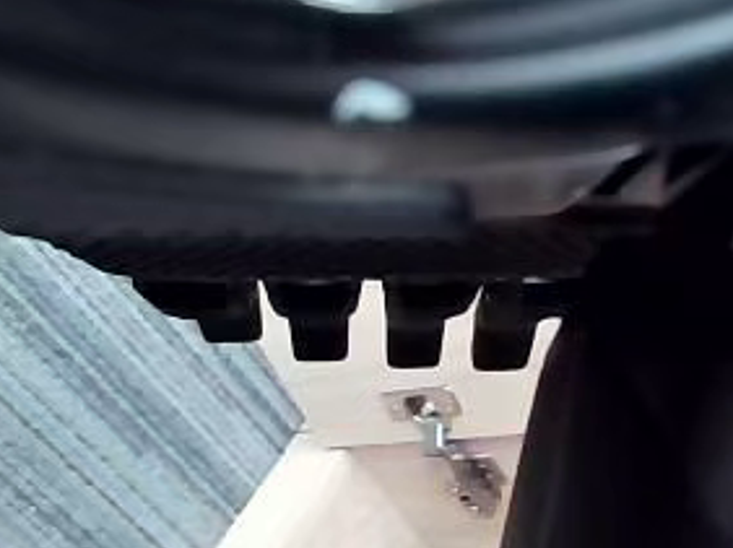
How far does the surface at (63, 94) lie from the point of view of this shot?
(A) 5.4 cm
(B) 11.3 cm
(A)
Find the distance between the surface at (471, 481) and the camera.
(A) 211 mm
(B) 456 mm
(B)
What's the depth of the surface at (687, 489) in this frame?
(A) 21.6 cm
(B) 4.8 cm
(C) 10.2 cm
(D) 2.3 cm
(B)
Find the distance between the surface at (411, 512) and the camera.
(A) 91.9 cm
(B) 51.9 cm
(B)
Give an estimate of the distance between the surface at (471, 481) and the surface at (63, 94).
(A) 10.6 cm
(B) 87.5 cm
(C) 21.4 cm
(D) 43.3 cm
(D)
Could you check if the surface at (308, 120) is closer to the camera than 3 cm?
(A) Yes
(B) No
(B)
